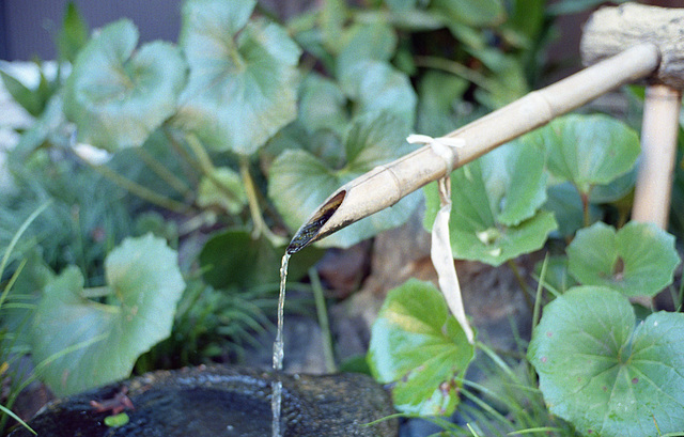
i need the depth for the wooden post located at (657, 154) 0.987m.
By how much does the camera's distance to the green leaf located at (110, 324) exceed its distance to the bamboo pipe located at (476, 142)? 0.181m.
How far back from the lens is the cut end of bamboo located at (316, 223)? 0.785m.
